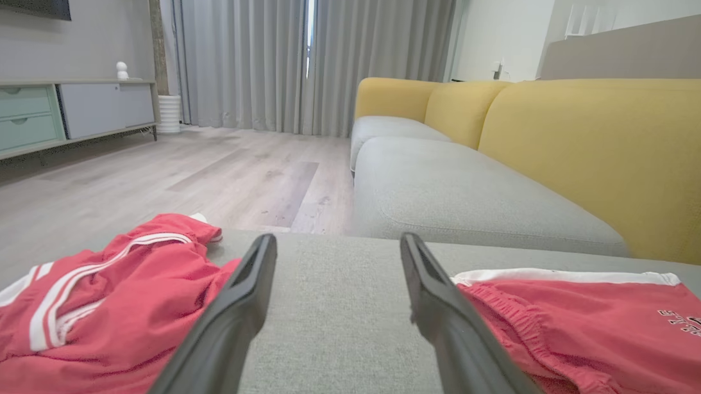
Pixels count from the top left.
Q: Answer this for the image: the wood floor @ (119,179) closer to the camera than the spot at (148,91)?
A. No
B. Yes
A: B.
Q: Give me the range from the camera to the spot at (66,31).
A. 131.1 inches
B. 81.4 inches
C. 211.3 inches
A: B.
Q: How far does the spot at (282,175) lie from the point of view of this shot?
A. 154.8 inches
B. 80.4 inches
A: B.
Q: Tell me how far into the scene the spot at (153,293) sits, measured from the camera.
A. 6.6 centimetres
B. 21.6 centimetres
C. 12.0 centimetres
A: B.
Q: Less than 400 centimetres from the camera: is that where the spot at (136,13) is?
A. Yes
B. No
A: A.
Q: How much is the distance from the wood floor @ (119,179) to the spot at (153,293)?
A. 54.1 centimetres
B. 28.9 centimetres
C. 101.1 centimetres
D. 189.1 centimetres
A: D.
